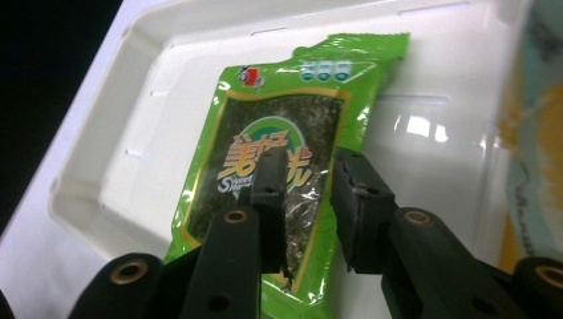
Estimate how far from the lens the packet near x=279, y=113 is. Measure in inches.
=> 6 in
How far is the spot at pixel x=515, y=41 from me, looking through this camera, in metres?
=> 0.13 m
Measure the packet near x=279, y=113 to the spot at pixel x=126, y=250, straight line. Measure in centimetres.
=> 15 cm
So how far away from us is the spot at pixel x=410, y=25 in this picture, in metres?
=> 0.16 m
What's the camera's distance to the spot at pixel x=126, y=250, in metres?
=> 0.20 m
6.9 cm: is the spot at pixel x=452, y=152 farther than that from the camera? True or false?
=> true
